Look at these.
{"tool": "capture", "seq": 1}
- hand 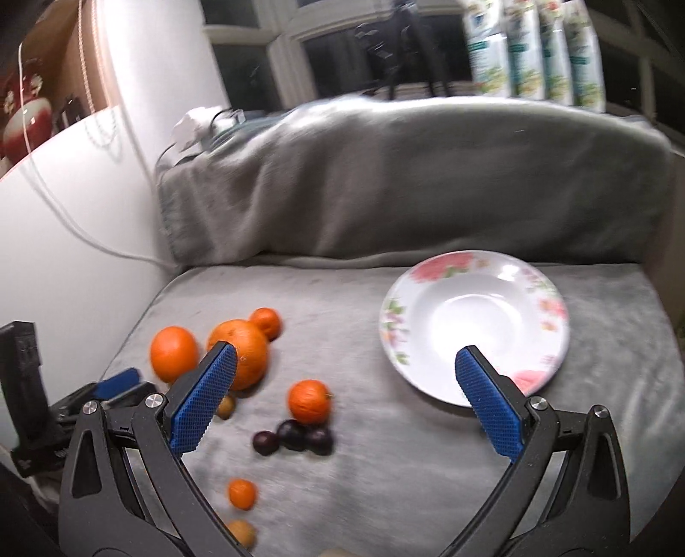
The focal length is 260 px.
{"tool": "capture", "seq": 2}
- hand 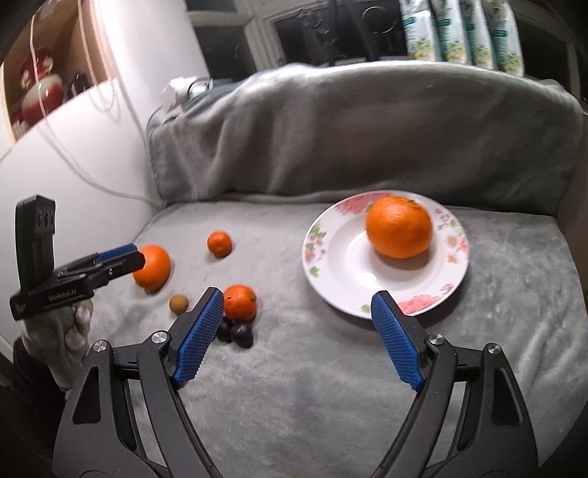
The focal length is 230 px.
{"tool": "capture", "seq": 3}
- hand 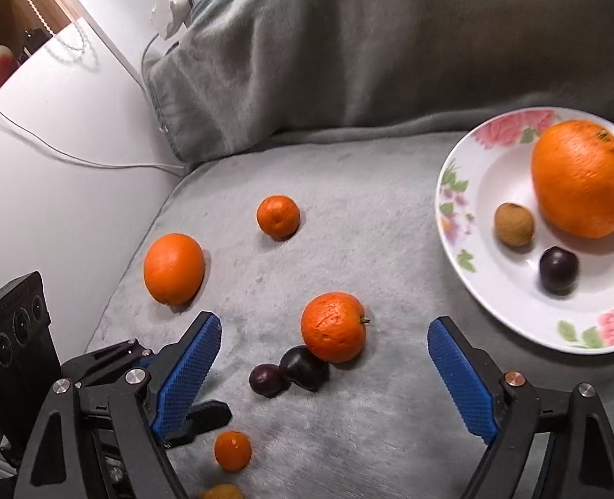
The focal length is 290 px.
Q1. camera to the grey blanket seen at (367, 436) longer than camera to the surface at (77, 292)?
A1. no

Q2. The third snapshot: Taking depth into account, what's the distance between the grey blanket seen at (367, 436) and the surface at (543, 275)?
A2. roughly 4.9 in

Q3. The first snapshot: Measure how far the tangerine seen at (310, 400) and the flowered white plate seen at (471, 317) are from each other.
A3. roughly 6.8 in

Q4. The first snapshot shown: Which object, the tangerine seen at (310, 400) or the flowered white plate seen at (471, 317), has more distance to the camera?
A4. the flowered white plate

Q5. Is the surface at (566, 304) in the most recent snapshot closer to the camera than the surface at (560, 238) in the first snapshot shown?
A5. yes

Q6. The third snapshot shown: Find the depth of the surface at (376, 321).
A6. roughly 6.6 in

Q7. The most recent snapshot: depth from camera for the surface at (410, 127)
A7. roughly 9.8 in

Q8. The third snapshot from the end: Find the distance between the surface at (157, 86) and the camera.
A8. roughly 13.7 in

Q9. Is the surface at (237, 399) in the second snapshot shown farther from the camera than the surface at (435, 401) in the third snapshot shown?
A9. yes

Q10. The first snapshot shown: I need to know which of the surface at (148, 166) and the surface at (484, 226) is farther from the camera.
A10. the surface at (148, 166)

